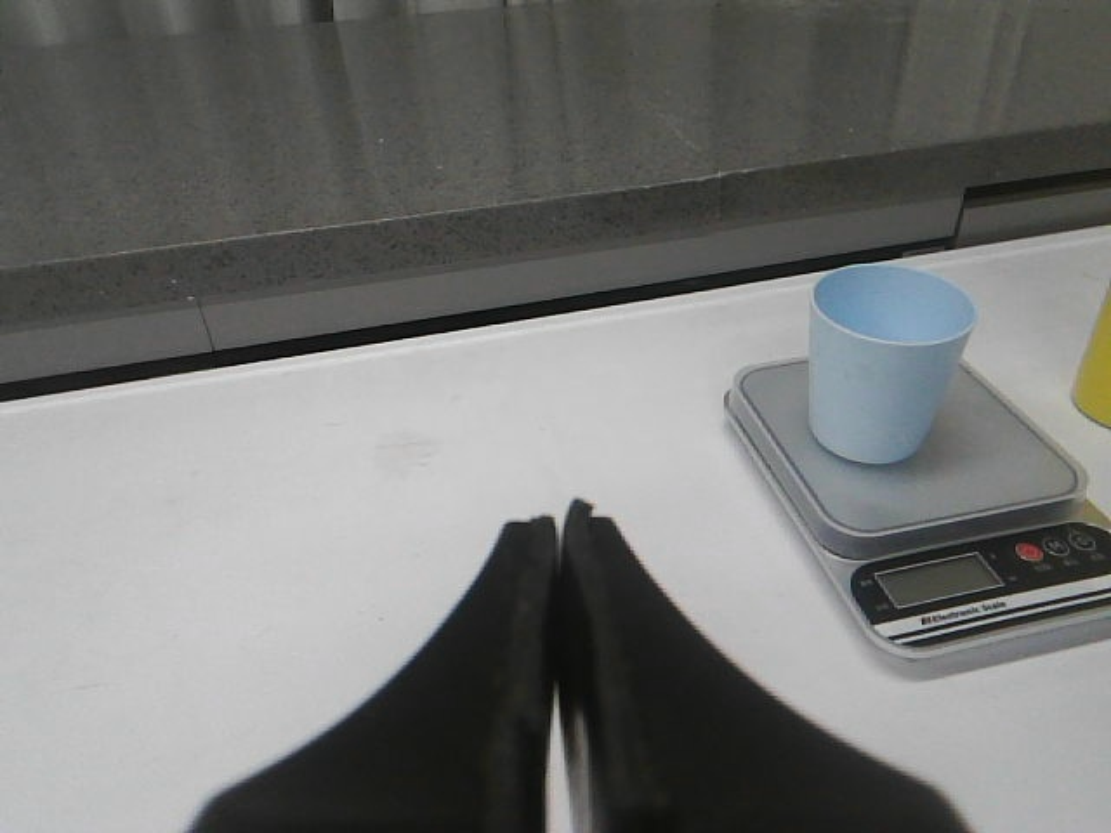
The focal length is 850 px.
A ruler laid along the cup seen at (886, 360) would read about 10.1 cm.
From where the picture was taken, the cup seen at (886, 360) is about 40.1 cm away.
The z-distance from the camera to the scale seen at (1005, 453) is 44.8 cm.
